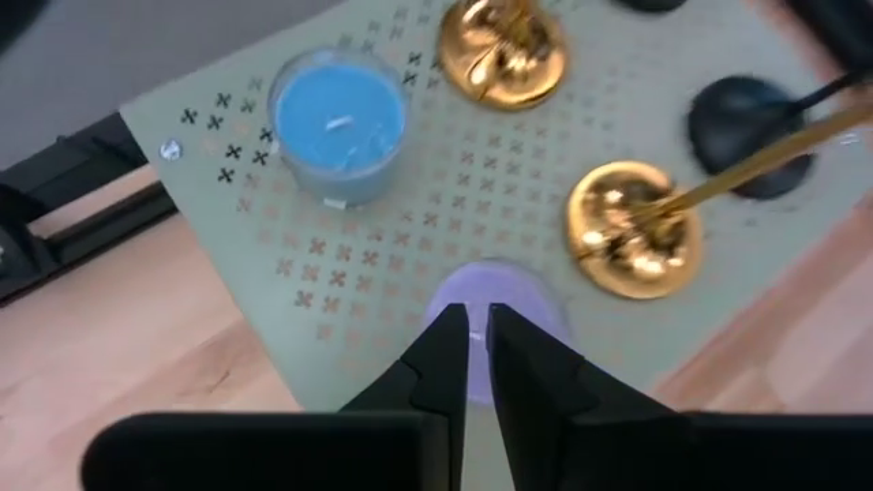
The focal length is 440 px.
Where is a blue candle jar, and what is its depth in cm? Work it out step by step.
Position in the image: (337, 97)
Edge pixels: (279, 145), (407, 105)
Size in pixels = sqrt((407 - 279)^2 + (145 - 105)^2) = 134 px
Real size ≈ 5.1 cm
Distance from the camera = focal length * real size / size in pixels = 440 * 5.1 / 134 = 16.7 cm
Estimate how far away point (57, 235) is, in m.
0.312
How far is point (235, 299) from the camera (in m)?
0.178
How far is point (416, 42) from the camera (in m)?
0.222
